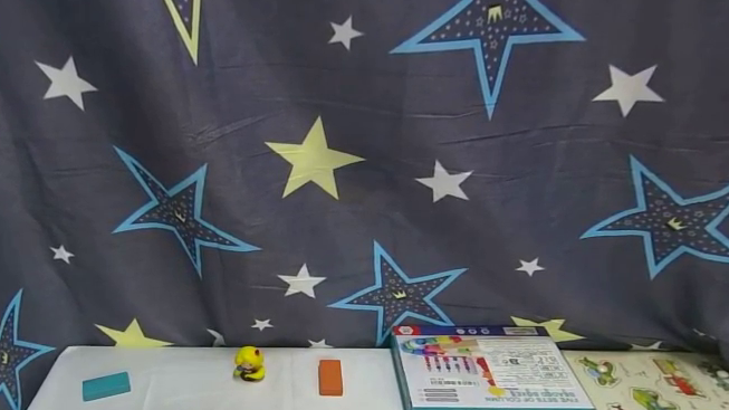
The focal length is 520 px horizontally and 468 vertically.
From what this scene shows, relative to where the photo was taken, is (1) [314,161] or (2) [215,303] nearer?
(1) [314,161]

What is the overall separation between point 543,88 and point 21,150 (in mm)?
578

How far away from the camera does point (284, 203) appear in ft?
2.033

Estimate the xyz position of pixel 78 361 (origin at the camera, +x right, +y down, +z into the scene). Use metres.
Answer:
(-0.406, 0.243, 0.674)

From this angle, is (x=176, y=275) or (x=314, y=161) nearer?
(x=314, y=161)

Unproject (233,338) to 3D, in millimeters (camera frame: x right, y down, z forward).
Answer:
(-189, 214, 727)

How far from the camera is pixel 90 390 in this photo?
62.7 centimetres

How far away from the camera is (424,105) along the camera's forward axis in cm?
56.5

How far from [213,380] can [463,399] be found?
0.328 m

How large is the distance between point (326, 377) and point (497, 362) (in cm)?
22.6

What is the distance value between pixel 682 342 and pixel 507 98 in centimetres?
48.2

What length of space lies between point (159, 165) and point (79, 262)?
203mm

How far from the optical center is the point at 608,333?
78.0 cm

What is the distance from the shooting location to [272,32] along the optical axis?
0.545 m

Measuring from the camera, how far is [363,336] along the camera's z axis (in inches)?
29.54

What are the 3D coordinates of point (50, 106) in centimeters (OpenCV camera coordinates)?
(-34.1, -12.2, 55.5)

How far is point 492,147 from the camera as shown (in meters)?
0.600

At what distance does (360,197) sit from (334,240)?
7.0 centimetres

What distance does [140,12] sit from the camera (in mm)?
484

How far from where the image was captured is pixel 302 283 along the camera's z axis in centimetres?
66.1
